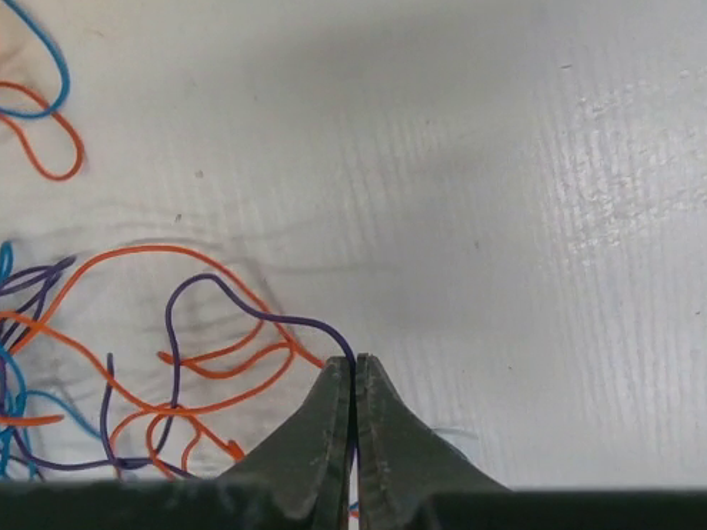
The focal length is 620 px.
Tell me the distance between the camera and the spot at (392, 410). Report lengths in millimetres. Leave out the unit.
104
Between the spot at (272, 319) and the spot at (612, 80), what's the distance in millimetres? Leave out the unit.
129
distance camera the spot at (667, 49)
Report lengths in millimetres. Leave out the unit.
172
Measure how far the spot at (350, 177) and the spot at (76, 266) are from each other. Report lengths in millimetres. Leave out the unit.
106
